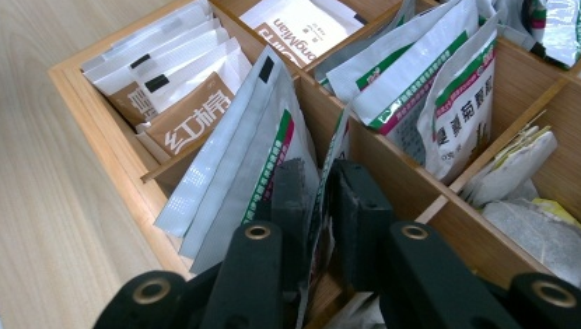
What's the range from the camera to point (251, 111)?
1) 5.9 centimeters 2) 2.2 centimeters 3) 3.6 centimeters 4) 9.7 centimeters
4

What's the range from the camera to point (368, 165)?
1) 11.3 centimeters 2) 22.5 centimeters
1

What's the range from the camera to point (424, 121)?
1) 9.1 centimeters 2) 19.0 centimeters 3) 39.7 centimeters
1

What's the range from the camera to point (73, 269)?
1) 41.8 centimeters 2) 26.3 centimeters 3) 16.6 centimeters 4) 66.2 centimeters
3

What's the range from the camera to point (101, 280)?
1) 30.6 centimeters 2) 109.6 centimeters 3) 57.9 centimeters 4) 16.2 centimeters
4

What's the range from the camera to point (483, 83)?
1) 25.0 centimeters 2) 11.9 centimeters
2

